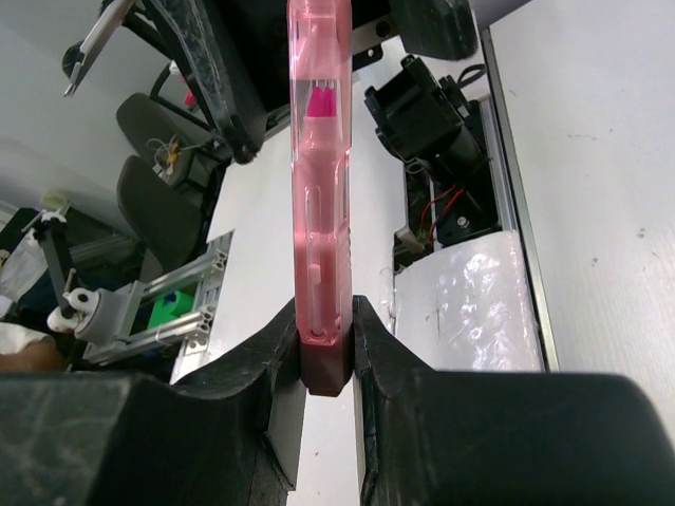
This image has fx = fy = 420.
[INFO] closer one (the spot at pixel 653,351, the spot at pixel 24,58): spot at pixel 653,351
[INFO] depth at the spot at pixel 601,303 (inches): 13.0
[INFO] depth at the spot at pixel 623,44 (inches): 16.7
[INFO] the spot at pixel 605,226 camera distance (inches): 14.0
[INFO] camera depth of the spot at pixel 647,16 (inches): 16.6
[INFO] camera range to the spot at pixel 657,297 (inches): 12.1
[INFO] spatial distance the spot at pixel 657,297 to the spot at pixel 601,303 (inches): 1.5
